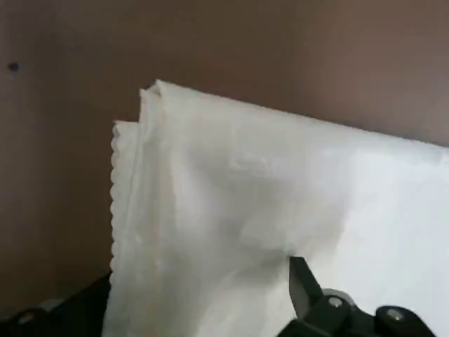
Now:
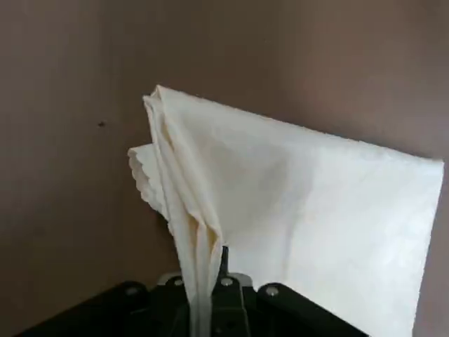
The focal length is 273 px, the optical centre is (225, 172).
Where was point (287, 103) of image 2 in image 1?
[307, 64]
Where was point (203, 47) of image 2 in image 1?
out of view
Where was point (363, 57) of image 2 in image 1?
[402, 11]
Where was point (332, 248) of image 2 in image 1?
[362, 267]
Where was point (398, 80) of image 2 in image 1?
[439, 47]
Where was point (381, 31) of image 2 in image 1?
out of view
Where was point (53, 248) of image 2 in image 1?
out of view
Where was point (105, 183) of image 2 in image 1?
[17, 170]
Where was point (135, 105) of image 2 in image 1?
[72, 41]
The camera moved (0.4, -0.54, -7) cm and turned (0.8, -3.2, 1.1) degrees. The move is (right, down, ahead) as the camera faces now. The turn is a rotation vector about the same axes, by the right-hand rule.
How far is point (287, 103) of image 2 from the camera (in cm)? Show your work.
In image 1: (307, 64)
Lens distortion: small
Corrected for the turn = (307, 64) rotated by (-0.8, 3.2, -1.1) degrees = (321, 65)
Shift in y = 65 − 103 = -38 px
Pixels from centre = 65 − 172 = -107 px
Depth = (focal length × move down − pixels from centre × move ahead) ÷ shift = (273 × (-0.54) − (-107) × (-7)) ÷ (-38) = (-147.42 − 749) ÷ (-38) = -896.42 ÷ (-38) = 23.6 cm
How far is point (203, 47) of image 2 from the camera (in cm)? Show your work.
In image 1: out of view, so can't triangulate
Estimated depth ≈ 19.7 cm
